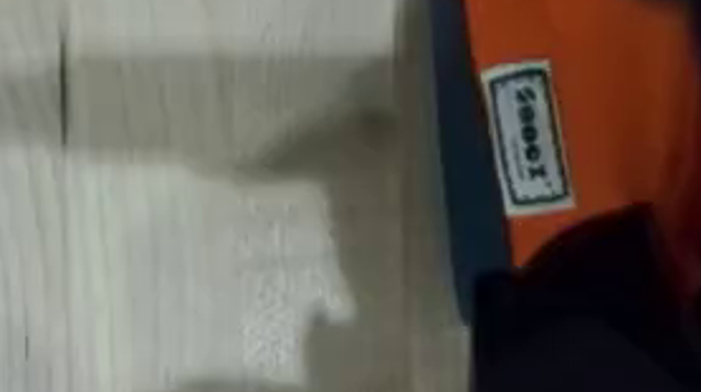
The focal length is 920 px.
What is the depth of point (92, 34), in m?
0.254
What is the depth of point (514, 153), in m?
0.207
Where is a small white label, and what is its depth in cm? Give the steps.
Pixel: (525, 130)
Edge pixels: (513, 65), (540, 214)
Span in the image = √((540 - 513)² + (214 - 65)²) = 151 px
Physical span ≈ 3.4 cm
Distance = focal length · physical span / span in the image = 920 · 3.4 / 151 = 20.7 cm
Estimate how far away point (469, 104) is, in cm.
24.9
